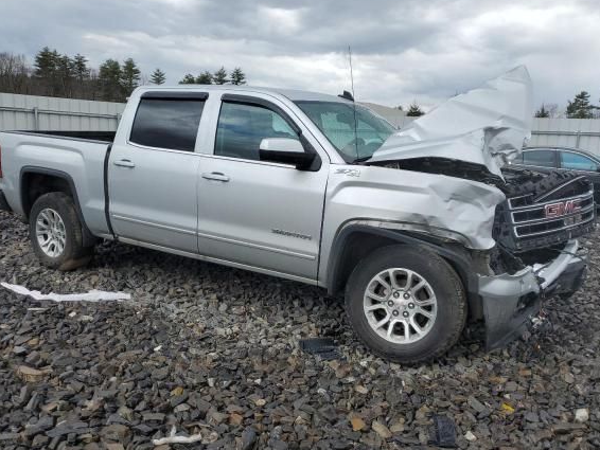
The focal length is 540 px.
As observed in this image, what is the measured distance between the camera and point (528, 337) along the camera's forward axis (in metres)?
4.27

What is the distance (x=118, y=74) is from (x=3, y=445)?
1867 inches

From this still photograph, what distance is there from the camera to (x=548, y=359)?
392cm

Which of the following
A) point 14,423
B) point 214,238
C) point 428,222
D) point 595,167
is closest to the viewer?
point 14,423

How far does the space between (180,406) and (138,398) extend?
0.27 metres

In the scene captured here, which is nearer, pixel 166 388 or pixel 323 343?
pixel 166 388

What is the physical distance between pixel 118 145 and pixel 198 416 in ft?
9.45

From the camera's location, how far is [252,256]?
4.32 meters

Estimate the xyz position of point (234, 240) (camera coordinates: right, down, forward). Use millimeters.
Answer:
(-524, 128, 4359)

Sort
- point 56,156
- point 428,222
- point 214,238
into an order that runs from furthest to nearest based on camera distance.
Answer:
point 56,156, point 214,238, point 428,222

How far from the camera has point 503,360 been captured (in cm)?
390

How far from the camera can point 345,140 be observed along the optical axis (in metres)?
4.22

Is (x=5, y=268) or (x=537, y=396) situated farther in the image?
(x=5, y=268)

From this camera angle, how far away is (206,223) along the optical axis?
14.7ft

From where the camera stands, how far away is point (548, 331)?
14.4 feet

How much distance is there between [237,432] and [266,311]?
178 cm

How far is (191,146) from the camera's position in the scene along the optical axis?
4624 millimetres

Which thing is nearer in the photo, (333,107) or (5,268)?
(333,107)

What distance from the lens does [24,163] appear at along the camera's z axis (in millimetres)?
5601

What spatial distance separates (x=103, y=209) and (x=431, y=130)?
10.1ft

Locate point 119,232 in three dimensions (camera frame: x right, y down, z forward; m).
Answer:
(-1.70, 0.07, 5.11)

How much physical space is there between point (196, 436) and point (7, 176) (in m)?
4.18

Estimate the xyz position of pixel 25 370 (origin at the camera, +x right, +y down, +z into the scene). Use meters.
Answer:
(-1.77, 0.94, 3.51)
